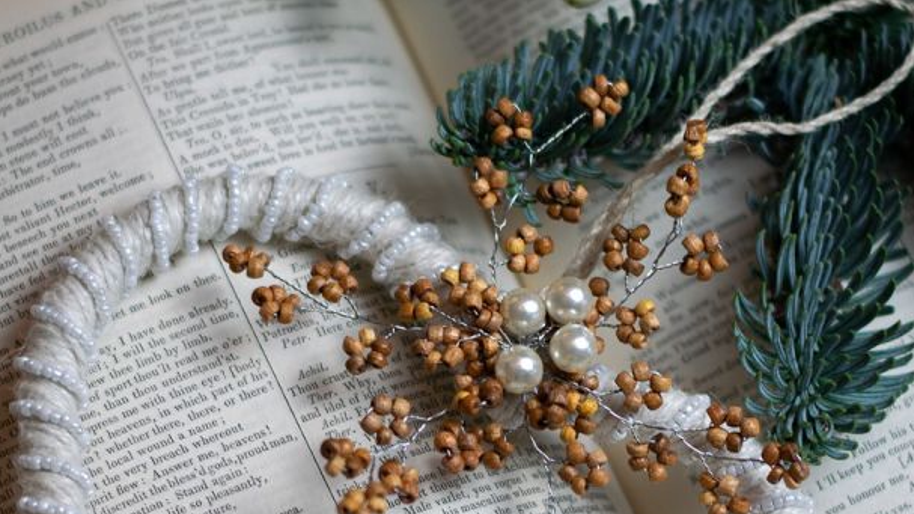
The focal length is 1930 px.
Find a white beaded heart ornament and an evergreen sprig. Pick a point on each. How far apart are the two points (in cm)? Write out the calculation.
White beaded heart ornament: at (538, 359), depth ≈ 32.6 cm
Evergreen sprig: at (828, 293), depth ≈ 33.0 cm
Gap across the image ≈ 5.1 cm
Depth gap = 33.0 − 32.6 = 0.4 cm
Distance = √(gap across the image² + depth gap²) = √(5.1² + 0.4²) = 5.1 cm
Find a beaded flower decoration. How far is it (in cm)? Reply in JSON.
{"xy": [529, 356], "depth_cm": 32.5}
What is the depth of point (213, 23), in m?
0.351
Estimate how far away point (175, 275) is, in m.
0.337
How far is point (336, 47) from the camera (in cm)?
35.9
